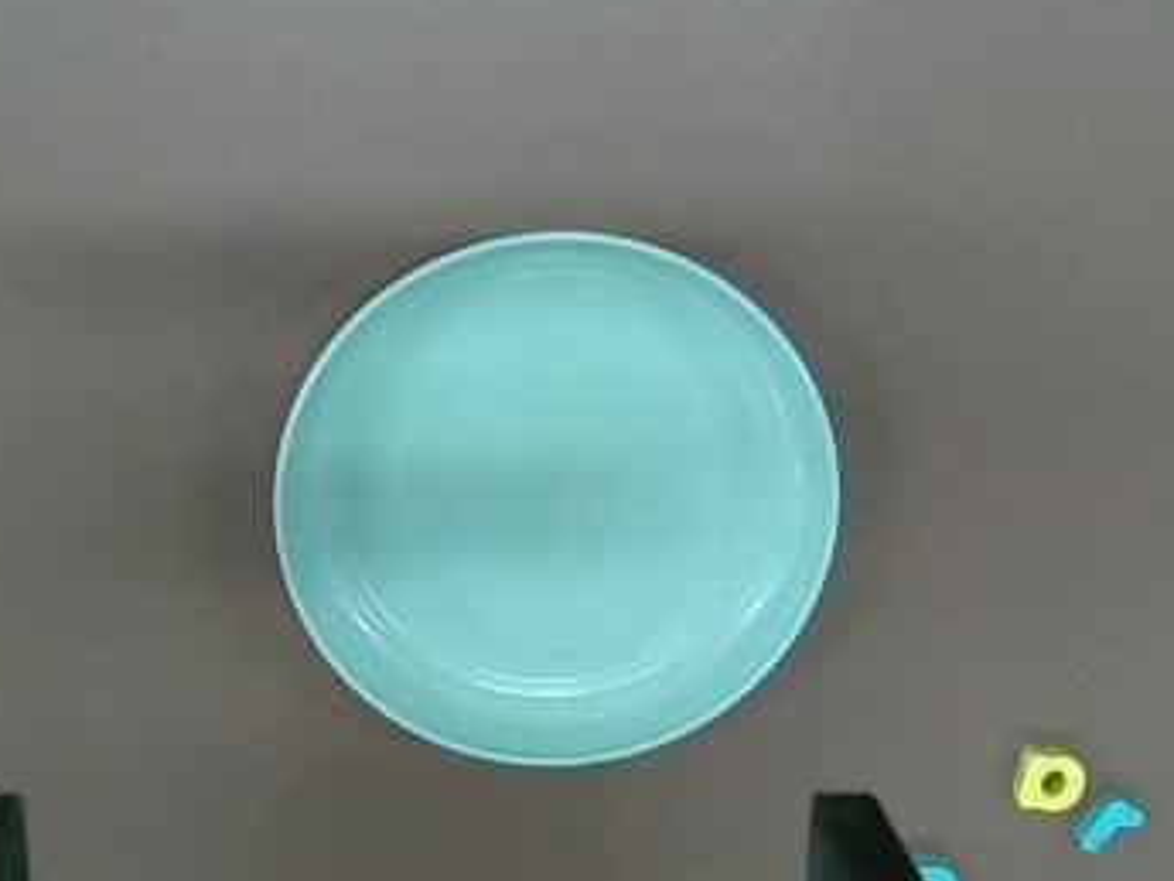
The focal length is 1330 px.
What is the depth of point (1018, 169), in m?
0.468
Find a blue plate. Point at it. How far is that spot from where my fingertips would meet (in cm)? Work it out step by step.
Where the fingertips would meet: pixel (422, 822), depth ≈ 16.4 cm
Blue plate: pixel (557, 462), depth ≈ 48.2 cm
Ahead = object depth − fingertip depth = 48.2 − 16.4 = 31.8 cm
Right of the fingertips ≈ 2.9 cm
Down from the fingertips ≈ -1.1 cm
Distance = √(ahead² + right² + down²) = √(31.8² + 2.9² + (-1.1)²) = 32.0 cm
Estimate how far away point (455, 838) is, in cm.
51.8
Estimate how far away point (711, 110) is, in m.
0.459
